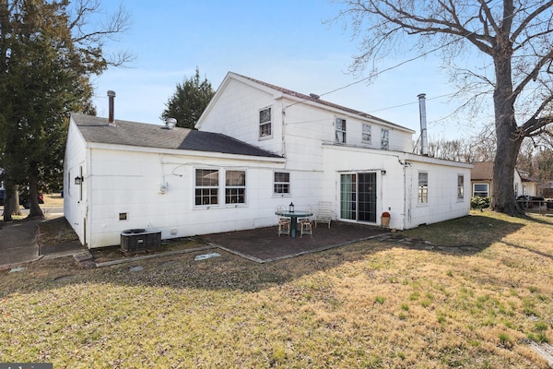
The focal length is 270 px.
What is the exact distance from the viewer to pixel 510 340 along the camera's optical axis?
319 centimetres

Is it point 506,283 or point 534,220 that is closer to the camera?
point 506,283

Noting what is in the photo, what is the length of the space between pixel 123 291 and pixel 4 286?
7.83 feet

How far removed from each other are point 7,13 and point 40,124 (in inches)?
216

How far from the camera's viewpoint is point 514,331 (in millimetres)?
3383

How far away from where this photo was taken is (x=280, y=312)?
3.97 metres

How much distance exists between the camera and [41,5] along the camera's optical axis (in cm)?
1437

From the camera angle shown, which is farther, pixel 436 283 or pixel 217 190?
pixel 217 190

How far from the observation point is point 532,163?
37.3 meters

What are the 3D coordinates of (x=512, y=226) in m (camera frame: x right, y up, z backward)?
(10.43, -1.85, -11.68)

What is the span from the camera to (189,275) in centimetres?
563

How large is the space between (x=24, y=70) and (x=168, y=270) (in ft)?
48.2

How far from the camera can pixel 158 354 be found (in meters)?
3.03

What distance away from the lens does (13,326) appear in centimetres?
370

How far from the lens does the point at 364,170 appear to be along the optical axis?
11.4 metres

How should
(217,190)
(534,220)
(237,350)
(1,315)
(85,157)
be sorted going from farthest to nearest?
(534,220), (217,190), (85,157), (1,315), (237,350)

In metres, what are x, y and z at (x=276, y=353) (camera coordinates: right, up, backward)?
(0.00, -1.88, -3.01)

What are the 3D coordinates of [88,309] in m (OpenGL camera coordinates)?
(-2.83, -1.88, -4.15)

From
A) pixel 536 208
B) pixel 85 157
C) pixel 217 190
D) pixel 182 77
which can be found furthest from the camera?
pixel 182 77

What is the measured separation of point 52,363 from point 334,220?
11.0m

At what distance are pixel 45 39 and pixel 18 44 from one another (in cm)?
137

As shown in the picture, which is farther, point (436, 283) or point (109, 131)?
point (109, 131)

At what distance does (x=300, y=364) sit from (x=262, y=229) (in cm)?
807
